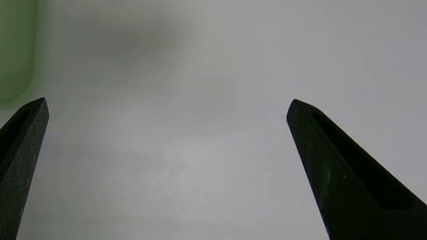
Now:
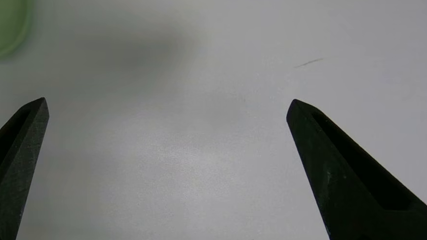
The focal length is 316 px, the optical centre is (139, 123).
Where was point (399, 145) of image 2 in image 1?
hidden
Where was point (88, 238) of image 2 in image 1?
out of view
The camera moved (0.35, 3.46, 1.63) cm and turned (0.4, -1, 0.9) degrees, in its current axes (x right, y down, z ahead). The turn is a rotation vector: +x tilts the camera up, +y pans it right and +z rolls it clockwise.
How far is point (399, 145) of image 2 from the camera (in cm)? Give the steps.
Match in image 1: hidden, so can't triangulate
Estimated depth ≈ 24.6 cm
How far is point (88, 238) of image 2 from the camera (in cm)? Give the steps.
Match in image 1: out of view, so can't triangulate
Estimated depth ≈ 24.9 cm
